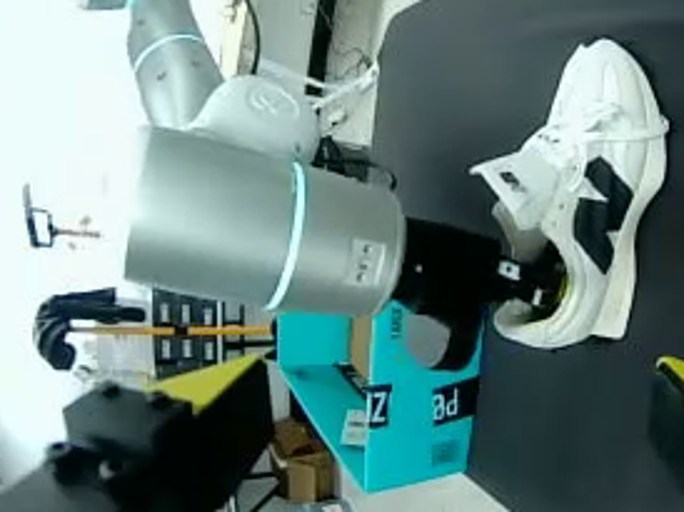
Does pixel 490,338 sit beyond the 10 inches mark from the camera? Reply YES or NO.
YES
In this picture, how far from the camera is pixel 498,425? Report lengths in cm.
63 centimeters
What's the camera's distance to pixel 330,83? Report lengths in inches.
132 inches
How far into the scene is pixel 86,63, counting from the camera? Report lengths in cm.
283 centimeters
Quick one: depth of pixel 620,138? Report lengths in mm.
391 millimeters
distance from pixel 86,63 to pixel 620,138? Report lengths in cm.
324 centimeters
